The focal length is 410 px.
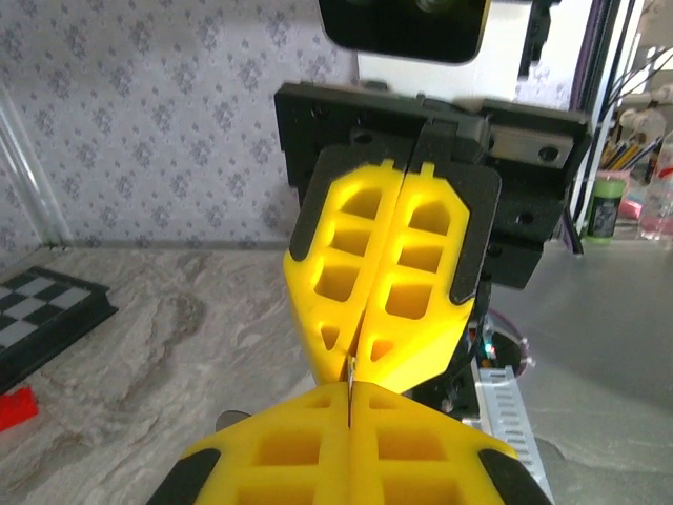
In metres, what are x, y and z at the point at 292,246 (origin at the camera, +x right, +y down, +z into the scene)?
(-0.013, -0.002, 0.112)

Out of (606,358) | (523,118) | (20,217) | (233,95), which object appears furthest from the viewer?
(20,217)

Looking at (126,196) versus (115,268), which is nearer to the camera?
(115,268)

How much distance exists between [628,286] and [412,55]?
646mm

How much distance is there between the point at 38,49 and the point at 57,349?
0.519 m

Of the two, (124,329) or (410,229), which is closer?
(410,229)

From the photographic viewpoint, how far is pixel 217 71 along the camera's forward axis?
2.252 feet

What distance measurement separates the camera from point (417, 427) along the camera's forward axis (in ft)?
0.233

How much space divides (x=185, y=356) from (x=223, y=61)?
473 millimetres

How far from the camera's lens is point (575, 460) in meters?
0.387

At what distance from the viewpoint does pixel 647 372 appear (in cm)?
47.0

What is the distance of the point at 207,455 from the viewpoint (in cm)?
6.3

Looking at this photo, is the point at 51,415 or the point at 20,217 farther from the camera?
the point at 20,217

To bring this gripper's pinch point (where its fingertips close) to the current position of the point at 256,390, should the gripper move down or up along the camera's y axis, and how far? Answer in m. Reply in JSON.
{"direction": "down", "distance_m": 0.125}

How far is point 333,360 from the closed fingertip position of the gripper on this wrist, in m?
0.012

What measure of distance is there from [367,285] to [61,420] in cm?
50.9

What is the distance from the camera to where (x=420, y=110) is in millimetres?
129

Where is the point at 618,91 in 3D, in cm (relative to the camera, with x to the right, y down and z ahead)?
(40.6, -23.8, 59.7)

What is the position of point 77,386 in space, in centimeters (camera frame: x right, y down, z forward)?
(-32.2, 16.3, 49.8)

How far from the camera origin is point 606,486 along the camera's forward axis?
0.365 metres

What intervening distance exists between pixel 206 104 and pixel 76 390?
0.488m

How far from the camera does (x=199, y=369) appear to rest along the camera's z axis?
1.685ft

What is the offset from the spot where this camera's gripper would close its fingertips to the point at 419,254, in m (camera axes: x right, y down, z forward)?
(0.019, -0.035, 0.018)

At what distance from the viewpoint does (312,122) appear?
138 millimetres

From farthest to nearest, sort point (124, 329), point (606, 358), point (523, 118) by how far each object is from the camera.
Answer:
1. point (124, 329)
2. point (606, 358)
3. point (523, 118)

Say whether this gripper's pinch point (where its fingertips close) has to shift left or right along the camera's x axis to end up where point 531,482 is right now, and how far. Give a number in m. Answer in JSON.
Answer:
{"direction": "right", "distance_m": 0.025}

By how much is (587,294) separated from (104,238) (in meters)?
0.922
